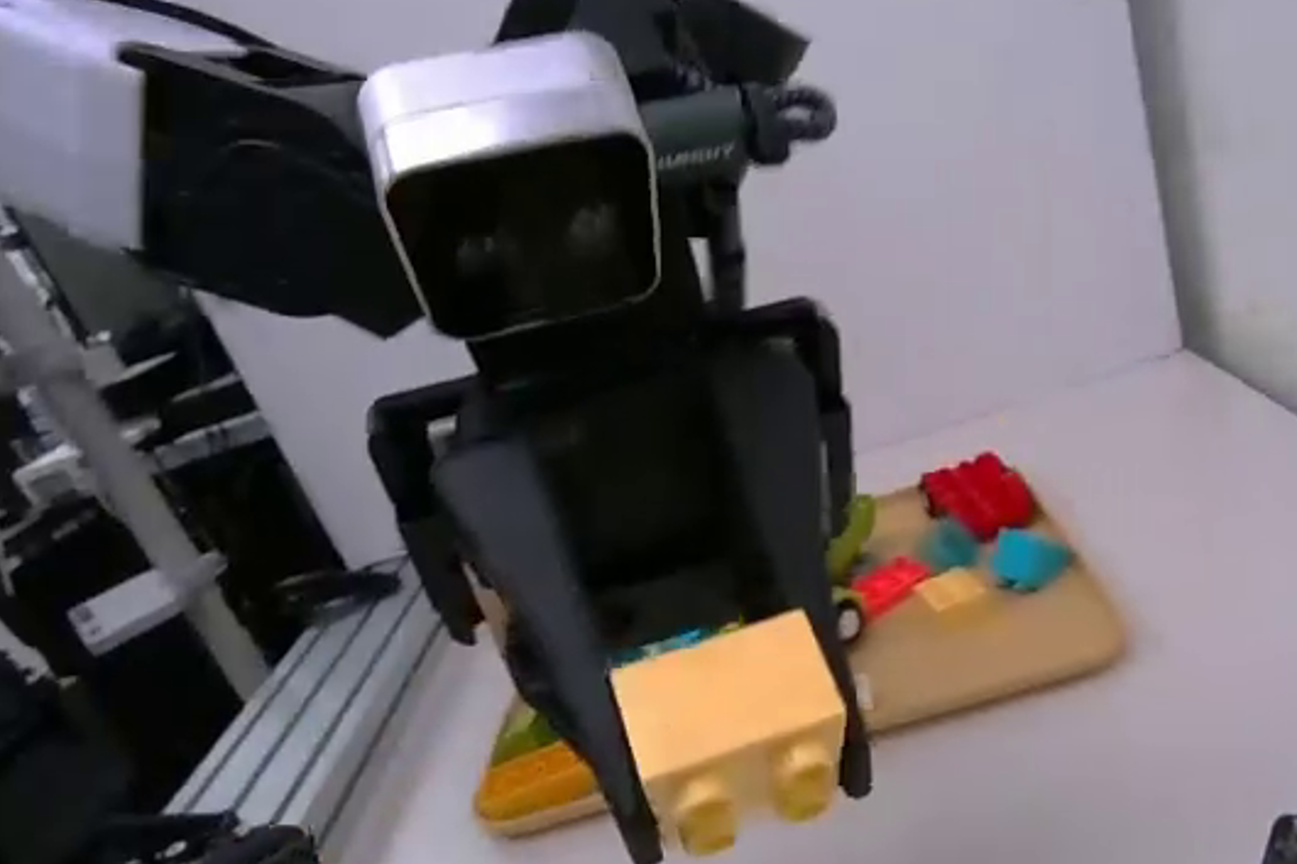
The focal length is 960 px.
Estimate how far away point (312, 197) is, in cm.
23.6
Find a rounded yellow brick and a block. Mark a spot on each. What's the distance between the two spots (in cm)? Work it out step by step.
Rounded yellow brick: at (803, 769), depth ≈ 14.2 cm
Block: at (732, 718), depth ≈ 14.2 cm
Difference across the image ≈ 1.3 cm
Depth difference = 14.2 - 14.2 = 0.0 cm
Total distance = √(difference across the image² + depth difference²) = √(1.3² + 0.0²) = 1.3 cm
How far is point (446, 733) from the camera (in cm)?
65.5
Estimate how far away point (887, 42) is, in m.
0.73
